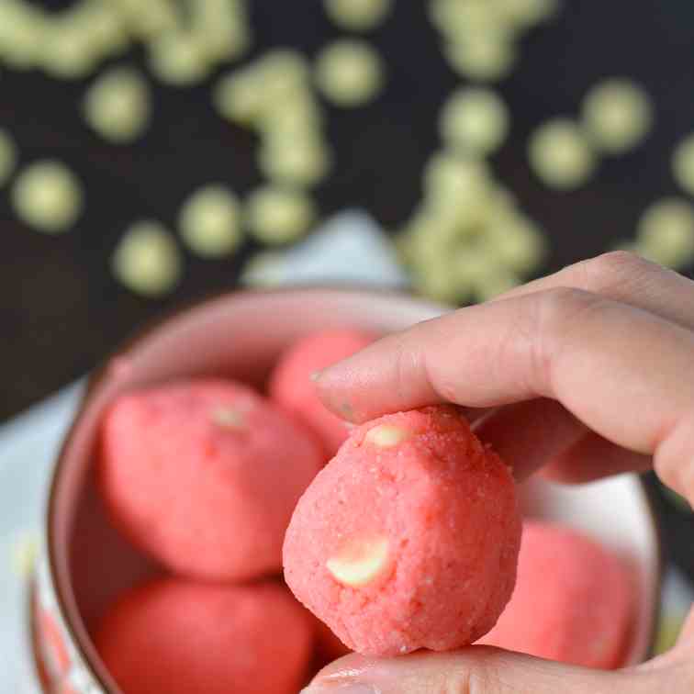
the bowl rim seen at 150,332 longest dimension: 0.110 m
grip width for the pink cookie dough ball seen at 407,536: 0.031 m
measured depth of the pink cookie dough ball seen at 407,536: 0.237 m
depth at the white chocolate chip on dough ball seen at 361,562: 0.240 m
